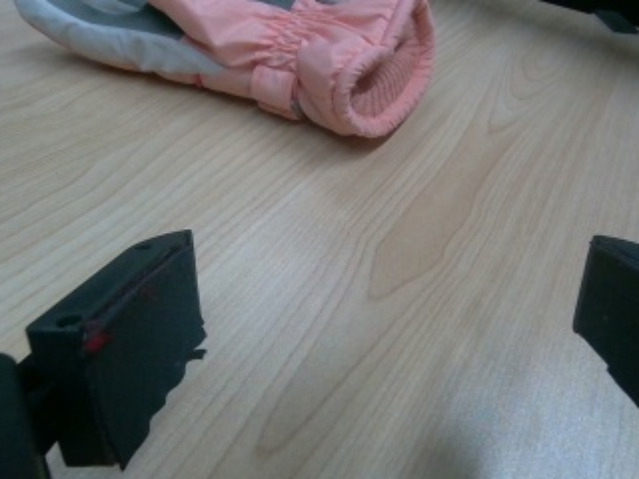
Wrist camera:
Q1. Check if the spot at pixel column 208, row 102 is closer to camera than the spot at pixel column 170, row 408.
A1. No.

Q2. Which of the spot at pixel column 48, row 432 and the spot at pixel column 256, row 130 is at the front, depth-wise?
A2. spot at pixel column 48, row 432

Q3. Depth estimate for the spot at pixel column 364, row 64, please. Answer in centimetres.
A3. 16.7

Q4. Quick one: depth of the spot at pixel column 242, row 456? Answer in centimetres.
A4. 10.9

